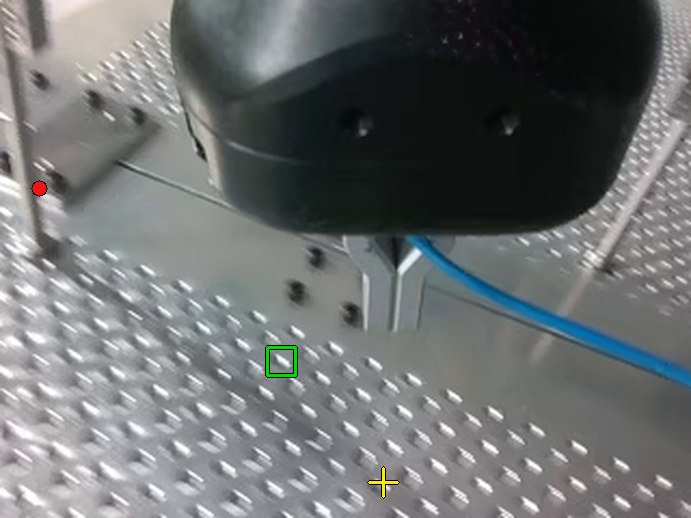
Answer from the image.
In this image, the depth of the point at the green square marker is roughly 0.31 meters.
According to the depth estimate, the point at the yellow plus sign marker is 0.27 meters from the camera.
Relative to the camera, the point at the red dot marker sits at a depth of 0.35 meters.
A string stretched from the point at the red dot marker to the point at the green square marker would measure 0.16 meters.
